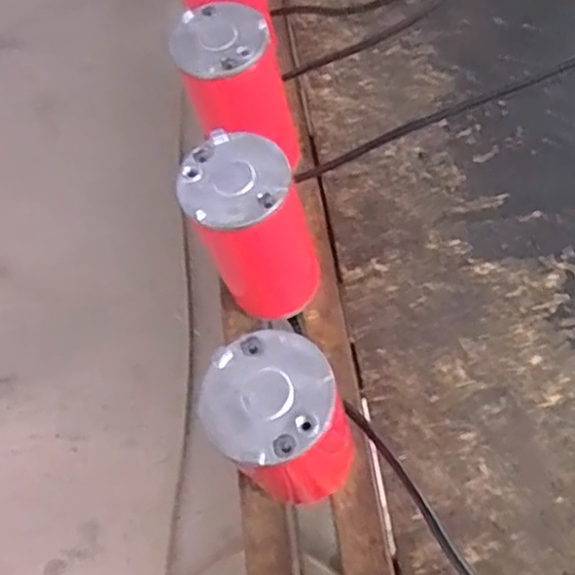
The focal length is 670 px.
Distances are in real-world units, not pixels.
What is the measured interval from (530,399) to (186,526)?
3.158 feet

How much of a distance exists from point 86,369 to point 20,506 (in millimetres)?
285

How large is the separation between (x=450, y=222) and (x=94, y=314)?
1.160 metres

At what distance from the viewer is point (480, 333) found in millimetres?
557

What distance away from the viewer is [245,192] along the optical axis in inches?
17.79

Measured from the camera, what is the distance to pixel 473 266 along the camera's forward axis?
23.00 inches

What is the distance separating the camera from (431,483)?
0.516 meters

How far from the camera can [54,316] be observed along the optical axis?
5.320ft

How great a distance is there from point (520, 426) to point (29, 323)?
1.331 m

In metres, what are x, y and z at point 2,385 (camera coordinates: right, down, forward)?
(-0.588, 0.200, 1.528)

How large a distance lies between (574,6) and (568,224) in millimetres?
303

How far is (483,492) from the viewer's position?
50.7cm

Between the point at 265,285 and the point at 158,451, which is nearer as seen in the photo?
the point at 265,285

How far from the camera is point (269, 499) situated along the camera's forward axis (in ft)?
1.784

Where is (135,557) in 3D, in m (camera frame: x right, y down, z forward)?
(-0.273, 0.495, 1.348)

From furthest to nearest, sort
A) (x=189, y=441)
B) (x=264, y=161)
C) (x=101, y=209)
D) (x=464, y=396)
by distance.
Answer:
(x=101, y=209)
(x=189, y=441)
(x=464, y=396)
(x=264, y=161)

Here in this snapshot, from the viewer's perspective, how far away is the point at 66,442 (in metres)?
1.469

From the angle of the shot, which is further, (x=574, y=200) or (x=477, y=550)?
(x=574, y=200)

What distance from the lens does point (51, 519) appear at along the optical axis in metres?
1.409

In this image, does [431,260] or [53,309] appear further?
[53,309]

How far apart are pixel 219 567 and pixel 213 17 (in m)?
1.032

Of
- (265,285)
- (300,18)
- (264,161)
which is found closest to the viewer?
(264,161)

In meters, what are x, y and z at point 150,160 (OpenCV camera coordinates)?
(-0.346, -0.330, 1.764)
